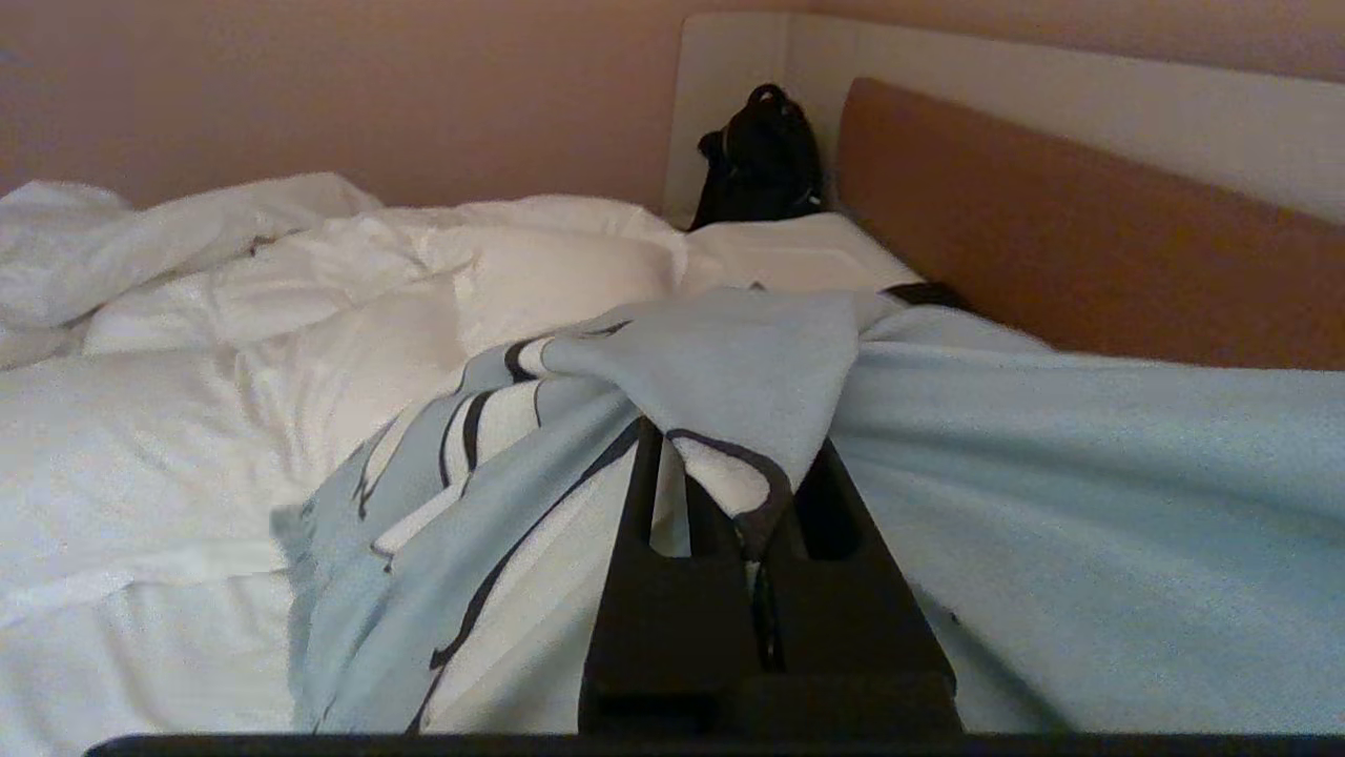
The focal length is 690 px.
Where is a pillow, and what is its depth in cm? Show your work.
Location: (810, 253)
Edges: (689, 255), (888, 251)
Size in pixels = √((888 − 689)² + (255 − 251)²) = 199 px
Physical size ≈ 41.8 cm
Distance from the camera = focal length × physical size / size in pixels = 690 × 41.8 / 199 = 144.9 cm
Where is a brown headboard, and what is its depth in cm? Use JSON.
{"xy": [1095, 250], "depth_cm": 91.1}
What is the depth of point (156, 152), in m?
1.87
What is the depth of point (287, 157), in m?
1.94
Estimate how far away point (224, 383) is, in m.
0.90
